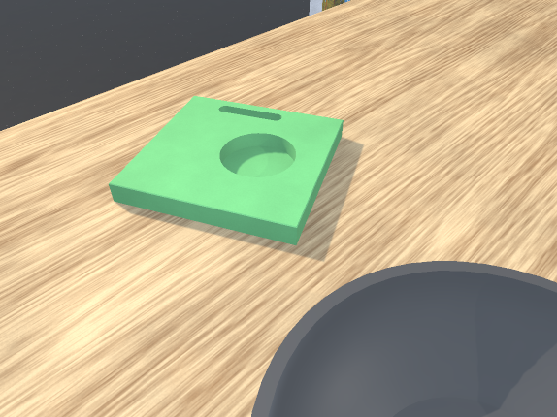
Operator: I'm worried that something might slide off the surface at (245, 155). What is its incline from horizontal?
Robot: 0 deg.
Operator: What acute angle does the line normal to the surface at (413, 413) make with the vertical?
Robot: 0 deg.
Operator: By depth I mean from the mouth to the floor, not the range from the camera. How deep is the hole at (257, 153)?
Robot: 1cm.
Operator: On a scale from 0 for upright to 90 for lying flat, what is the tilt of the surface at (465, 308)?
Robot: 36 deg.
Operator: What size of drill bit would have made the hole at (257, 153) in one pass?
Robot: 5cm.
